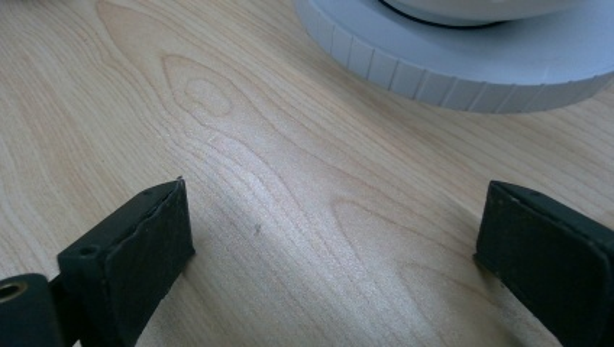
<question>Is point (317, 35) in front of point (356, 305), as seen from the camera? (Y/N)</question>
<answer>N</answer>
<question>Which is further off, point (116, 117) or point (514, 194)?</question>
<answer>point (116, 117)</answer>
<question>So which is further, point (35, 75) or point (118, 181)?</question>
<answer>point (35, 75)</answer>
<question>What's the distance to point (215, 33) from the camera position?</question>
<answer>5.6 inches</answer>
<question>Now find how far point (317, 35) is from point (116, 117).</question>
<answer>3.5 inches</answer>
<question>distance from point (215, 33) to point (118, 181)?</question>
<answer>3.1 inches</answer>
